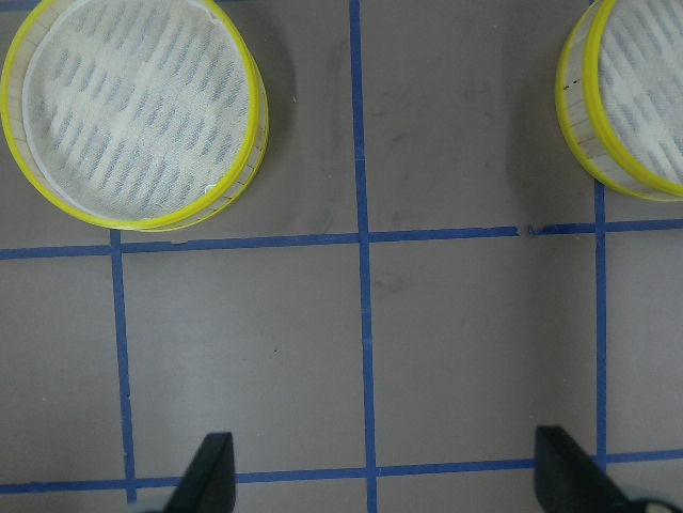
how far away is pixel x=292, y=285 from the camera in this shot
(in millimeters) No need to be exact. 489
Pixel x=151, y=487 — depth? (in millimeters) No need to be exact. 499
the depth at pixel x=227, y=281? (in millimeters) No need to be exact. 487
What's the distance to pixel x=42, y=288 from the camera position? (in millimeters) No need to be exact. 484
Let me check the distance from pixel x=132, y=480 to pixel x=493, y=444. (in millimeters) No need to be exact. 369
